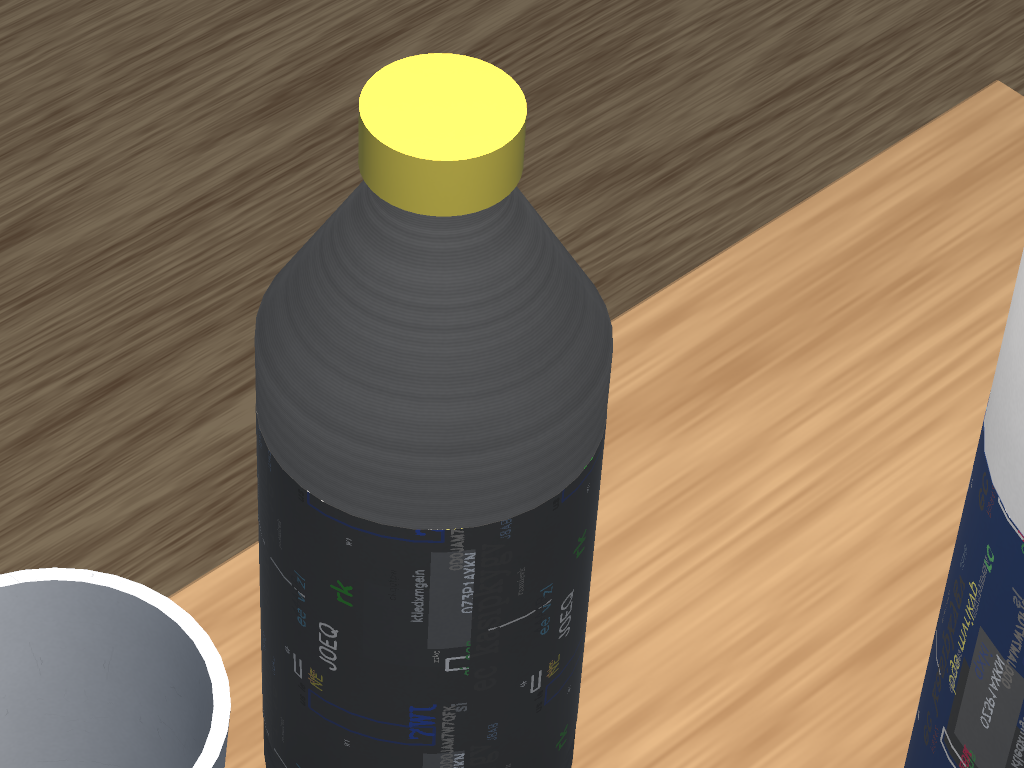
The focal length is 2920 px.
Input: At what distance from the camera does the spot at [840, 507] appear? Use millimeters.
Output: Estimated at 709 millimeters.
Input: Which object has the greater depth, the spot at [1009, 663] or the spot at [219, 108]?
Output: It's the spot at [219, 108].
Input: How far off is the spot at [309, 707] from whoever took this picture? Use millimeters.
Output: Roughly 601 millimeters from the viewpoint.
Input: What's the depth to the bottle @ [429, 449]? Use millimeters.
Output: 536 millimeters or so.
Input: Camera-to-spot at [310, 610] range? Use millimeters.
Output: That's 579 millimeters.
